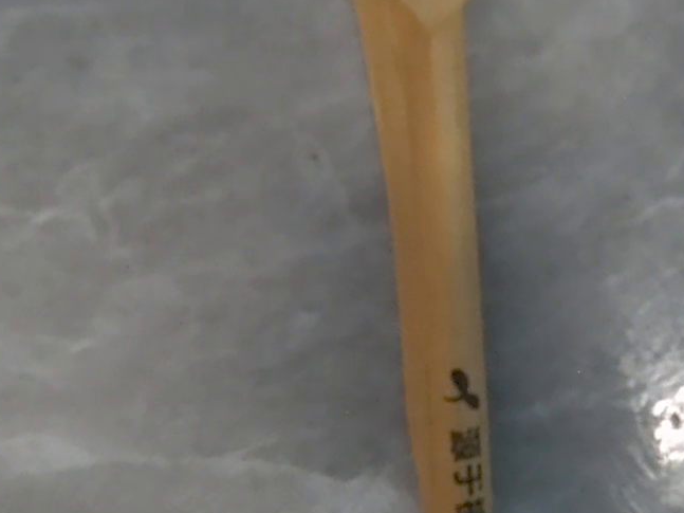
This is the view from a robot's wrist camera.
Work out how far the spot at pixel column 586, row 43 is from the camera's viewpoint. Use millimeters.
80
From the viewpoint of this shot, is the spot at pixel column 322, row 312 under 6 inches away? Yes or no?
yes
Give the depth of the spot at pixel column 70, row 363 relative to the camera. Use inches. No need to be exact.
4
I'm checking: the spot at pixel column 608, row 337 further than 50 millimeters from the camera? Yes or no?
yes
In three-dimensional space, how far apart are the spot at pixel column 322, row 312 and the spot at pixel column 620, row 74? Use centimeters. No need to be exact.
5
